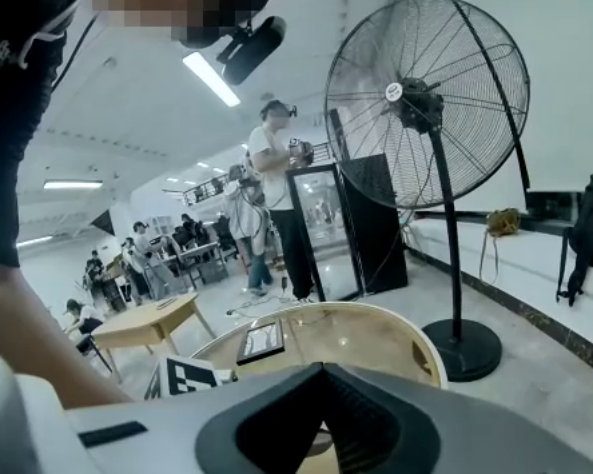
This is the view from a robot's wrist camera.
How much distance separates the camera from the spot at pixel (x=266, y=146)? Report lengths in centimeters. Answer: 135.3 cm
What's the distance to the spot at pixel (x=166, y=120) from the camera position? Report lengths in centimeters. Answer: 300.9 cm
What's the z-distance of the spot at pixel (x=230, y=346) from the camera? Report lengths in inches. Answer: 19.9 in
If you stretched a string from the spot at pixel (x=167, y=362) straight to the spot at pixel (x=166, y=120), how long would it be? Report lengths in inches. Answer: 161.6 in
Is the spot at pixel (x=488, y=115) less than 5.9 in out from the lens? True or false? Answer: false
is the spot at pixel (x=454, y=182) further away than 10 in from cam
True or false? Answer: true
